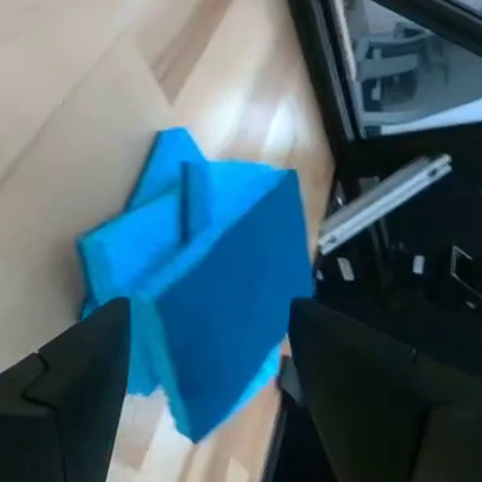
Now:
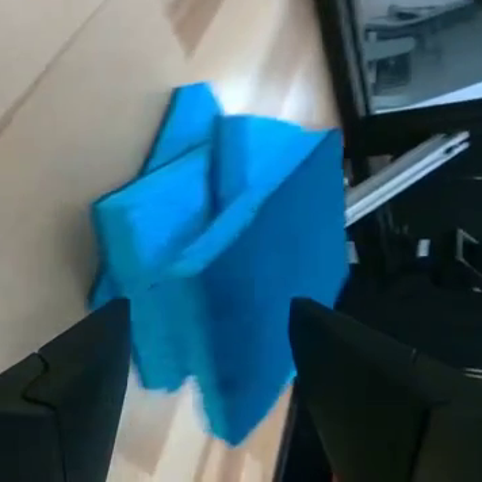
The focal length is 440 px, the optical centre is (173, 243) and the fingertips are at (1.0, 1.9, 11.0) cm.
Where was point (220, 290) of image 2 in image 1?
[183, 310]
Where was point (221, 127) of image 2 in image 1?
[189, 173]
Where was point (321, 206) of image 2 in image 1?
[282, 234]
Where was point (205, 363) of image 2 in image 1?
[171, 372]
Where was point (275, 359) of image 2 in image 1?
[237, 369]
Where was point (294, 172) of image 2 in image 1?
[252, 209]
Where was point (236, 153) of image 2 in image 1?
[201, 194]
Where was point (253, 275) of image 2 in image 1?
[214, 297]
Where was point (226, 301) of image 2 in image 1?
[189, 319]
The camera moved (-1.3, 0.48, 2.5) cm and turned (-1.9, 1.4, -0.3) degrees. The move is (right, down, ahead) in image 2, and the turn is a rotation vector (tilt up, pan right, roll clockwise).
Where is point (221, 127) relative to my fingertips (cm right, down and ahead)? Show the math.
Match in image 1: (189, 173)
Lens distortion: small
With the camera's turn undone = (189, 173) rotated by (1.9, -1.4, 0.3) degrees = (179, 158)
Parallax in x = 179 - 221 = -42 px
Pixels from centre = 179 - 173 = 6 px
Depth = (focal length * move right - pixels from centre * move ahead) / parallax = (440 * (-1.3) - 6 * 2.5) / (-42) = (-572 - 15) / (-42) = -587 / (-42) = 14.0 cm
Right of the camera = (x - centre x) * depth / focal length = (221 - 173) * 14.0 / 440 = 1.5 cm
Down from the camera = (y - centre y) * depth / focal length = (127 - 243) * 14.0 / 440 = -3.7 cm
From the fingertips = (right, down, depth) - fingertips = (1.5, -3.7, 14.0) - (1.0, 1.9, 11.0) = (0.5, -5.6, 3.0) cm
Between the fingers? no
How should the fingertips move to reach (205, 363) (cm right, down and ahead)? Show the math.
Match in image 1: (171, 372)
Lens distortion: small
With the camera's turn undone = (171, 372) rotated by (1.9, -1.4, 0.3) degrees = (160, 356)
Parallax in x = 160 - 205 = -45 px
Pixels from centre = 160 - 173 = -13 px
Depth = (focal length * move right - pixels from centre * move ahead) / parallax = (440 * (-1.3) - (-13) * 2.5) / (-45) = (-572 - (-32.5)) / (-45) = -539.5 / (-45) = 12.0 cm
Right of the camera = (x - centre x) * depth / focal length = (205 - 173) * 12.0 / 440 = 0.9 cm
Down from the camera = (y - centre y) * depth / focal length = (363 - 243) * 12.0 / 440 = 3.3 cm
From the fingertips = (right, down, depth) - fingertips = (0.9, 3.3, 12.0) - (1.0, 1.9, 11.0) = (-0.1, 1.4, 1.0) cm
Between the fingers? maybe
